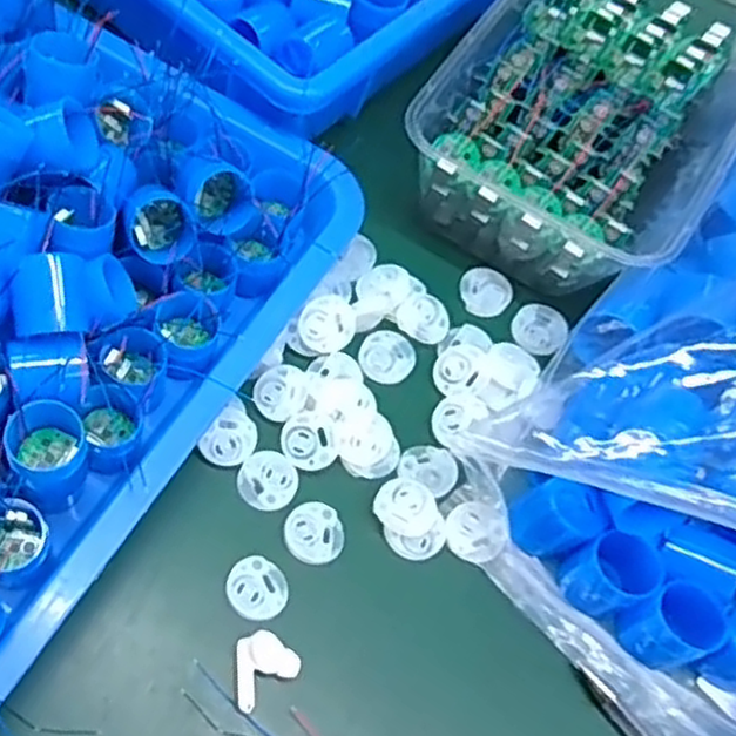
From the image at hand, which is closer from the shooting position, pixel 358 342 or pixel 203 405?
pixel 203 405

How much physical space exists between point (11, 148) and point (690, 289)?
0.308m

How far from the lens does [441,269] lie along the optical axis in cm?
45.5

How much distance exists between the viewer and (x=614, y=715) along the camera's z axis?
350 mm

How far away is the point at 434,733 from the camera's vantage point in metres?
0.332

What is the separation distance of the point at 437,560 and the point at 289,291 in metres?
0.137

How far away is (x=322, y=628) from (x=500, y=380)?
0.144 meters

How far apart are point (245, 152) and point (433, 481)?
7.17 inches

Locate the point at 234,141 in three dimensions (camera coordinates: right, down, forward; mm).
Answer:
(-69, -109, 404)

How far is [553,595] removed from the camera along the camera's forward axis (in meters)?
0.373

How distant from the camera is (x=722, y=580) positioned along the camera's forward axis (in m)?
0.366

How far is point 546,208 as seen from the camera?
42.9 centimetres

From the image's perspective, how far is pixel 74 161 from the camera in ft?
1.098

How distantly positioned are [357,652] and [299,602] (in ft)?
0.101

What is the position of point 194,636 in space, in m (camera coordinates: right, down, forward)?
(-0.072, 0.111, 0.321)

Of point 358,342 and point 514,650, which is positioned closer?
point 514,650

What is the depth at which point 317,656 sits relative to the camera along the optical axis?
1.085ft

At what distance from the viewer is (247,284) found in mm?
397

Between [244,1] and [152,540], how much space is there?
10.88 inches

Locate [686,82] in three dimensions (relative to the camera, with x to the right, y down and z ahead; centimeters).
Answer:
(15.4, -14.3, 48.0)

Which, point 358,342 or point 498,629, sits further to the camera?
point 358,342
